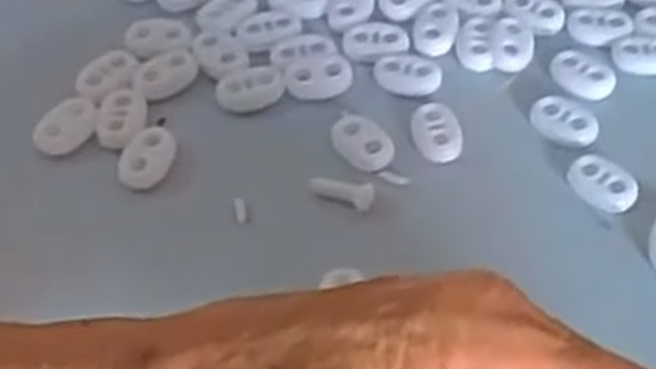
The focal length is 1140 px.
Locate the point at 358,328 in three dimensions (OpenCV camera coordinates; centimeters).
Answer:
(0.6, 2.7, 21.5)

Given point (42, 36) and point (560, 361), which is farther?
point (42, 36)

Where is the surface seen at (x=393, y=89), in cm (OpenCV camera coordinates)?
(2.2, -3.1, 37.4)

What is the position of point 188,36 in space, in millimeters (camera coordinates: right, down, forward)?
(-47, -50, 391)

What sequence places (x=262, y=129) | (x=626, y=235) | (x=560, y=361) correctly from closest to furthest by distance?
(x=560, y=361), (x=626, y=235), (x=262, y=129)

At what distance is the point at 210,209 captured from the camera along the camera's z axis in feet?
1.177

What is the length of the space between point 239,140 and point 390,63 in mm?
56

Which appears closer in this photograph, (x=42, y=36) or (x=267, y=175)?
(x=267, y=175)

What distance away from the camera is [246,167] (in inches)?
14.14

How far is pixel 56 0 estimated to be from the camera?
41.0cm

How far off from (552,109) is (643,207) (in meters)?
0.044

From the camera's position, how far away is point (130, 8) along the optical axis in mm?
410

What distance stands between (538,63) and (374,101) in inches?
2.23

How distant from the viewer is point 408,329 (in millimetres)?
213

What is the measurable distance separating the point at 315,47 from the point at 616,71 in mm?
101

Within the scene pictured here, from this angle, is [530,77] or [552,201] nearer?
[552,201]

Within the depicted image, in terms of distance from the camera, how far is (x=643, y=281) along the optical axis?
32.5 cm

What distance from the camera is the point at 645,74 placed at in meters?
0.370

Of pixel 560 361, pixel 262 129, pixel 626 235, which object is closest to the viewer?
pixel 560 361

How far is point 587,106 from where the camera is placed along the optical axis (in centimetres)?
36.3

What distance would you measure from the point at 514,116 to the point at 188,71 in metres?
0.109

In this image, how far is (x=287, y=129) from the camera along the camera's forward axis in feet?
1.208
